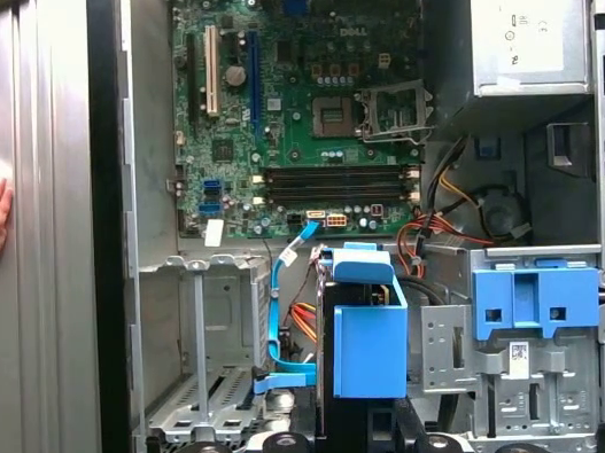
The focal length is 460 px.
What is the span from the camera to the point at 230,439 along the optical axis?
30.7cm

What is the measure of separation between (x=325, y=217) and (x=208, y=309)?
0.15 m

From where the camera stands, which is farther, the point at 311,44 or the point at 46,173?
the point at 46,173

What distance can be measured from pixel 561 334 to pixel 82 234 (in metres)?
0.45

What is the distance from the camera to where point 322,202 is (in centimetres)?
44.6

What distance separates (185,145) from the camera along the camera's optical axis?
17.98 inches

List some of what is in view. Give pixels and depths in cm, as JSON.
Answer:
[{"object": "bare drive cage", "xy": [203, 350], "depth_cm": 31.8}, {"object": "disk", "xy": [366, 350], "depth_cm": 12.1}, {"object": "blue bracket", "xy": [534, 302], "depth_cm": 29.3}]

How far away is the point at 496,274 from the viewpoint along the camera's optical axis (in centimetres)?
29.0

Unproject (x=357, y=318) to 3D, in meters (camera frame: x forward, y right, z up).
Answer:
(0.121, 0.015, -0.025)

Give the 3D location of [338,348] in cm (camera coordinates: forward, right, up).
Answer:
(12.1, 1.0, -3.3)

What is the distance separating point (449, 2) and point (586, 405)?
315 millimetres

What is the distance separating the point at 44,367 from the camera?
485 millimetres

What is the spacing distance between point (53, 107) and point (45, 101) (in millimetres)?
10

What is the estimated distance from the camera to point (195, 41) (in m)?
0.46

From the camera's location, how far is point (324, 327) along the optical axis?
12.7 centimetres

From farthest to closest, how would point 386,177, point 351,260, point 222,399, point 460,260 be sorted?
point 386,177
point 222,399
point 460,260
point 351,260

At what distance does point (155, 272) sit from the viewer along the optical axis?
322mm

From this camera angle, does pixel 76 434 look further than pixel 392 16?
Yes
